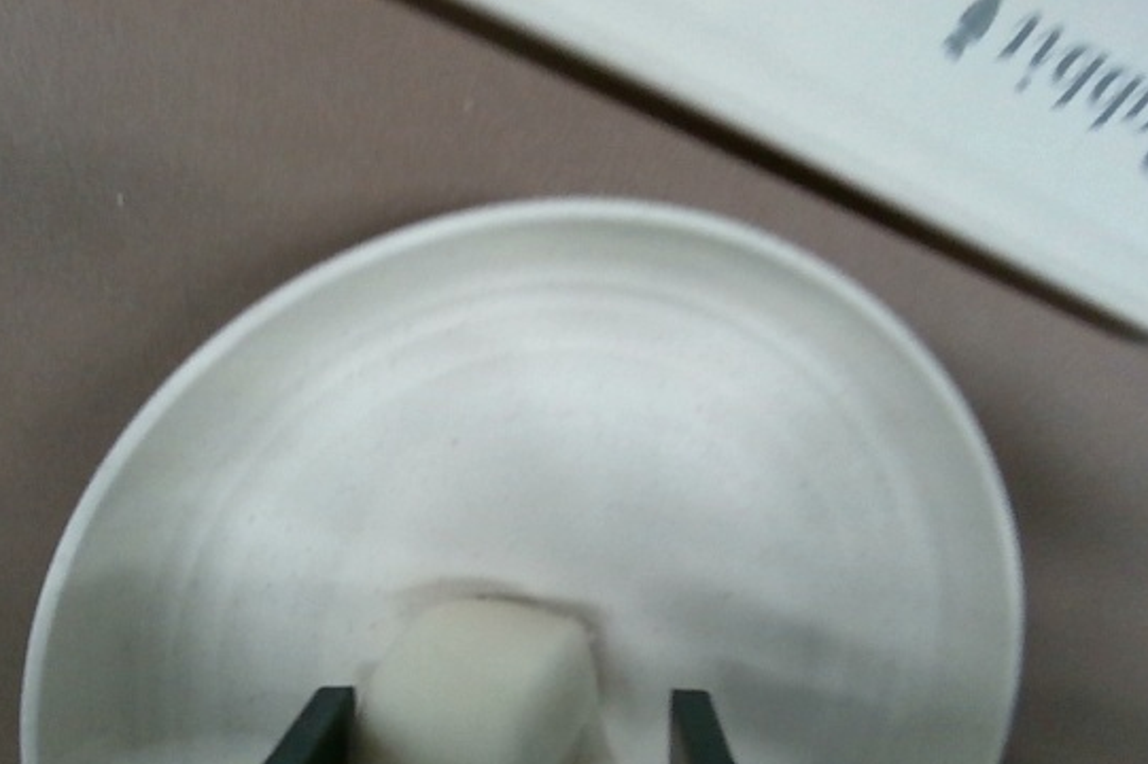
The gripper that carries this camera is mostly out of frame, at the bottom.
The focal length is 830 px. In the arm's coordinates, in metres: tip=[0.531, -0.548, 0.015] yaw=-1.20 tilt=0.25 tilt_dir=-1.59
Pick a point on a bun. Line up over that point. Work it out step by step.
Bun: pixel (484, 745)
Where the gripper would land: (511, 759)
Gap right in the picture ≈ -0.008 m
Gap up in the picture ≈ 0.016 m
Picture right, in the arm's axes = (cos(yaw), sin(yaw)) = (cos(-1.20), sin(-1.20)) = (0.362, -0.932)
Picture up, in the arm's axes = (-sin(yaw), cos(yaw)) = (0.932, 0.362)
Move = gap right × picture right + gap up × picture up = -0.008 × (0.362, -0.932) + 0.016 × (0.932, 0.362) = (0.012, 0.013) m
New position = tip + move = (0.531, -0.548) + (0.012, 0.013) = (0.543, -0.535) m
Length of the move = √(0.012² + 0.013²) = 0.018 m
Lined up already (within 0.02 m)? 0.018 < 0.02, so yes
